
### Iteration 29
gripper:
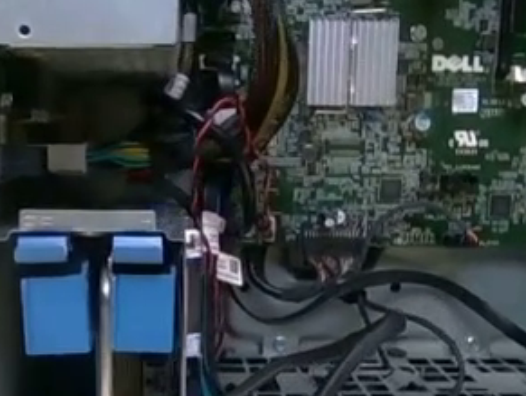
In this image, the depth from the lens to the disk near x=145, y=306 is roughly 9.1 inches.

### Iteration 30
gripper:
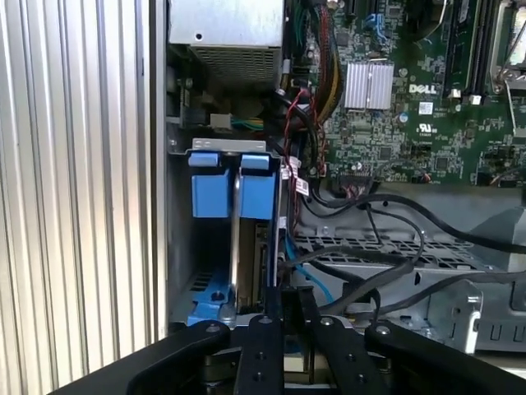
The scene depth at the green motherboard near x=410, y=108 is 12.6 inches.
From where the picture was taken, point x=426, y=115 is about 12.6 inches away.
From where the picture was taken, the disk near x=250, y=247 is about 8.3 inches away.
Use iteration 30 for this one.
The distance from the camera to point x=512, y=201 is 13.5 inches.
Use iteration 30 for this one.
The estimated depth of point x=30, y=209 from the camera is 14.2 inches.
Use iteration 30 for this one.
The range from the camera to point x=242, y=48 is 7.1 inches.
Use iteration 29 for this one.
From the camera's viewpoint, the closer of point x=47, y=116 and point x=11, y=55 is point x=11, y=55.
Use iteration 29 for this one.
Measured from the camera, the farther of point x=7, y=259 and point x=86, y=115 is point x=86, y=115.
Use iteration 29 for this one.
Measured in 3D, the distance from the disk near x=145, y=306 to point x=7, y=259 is 2.1 inches.
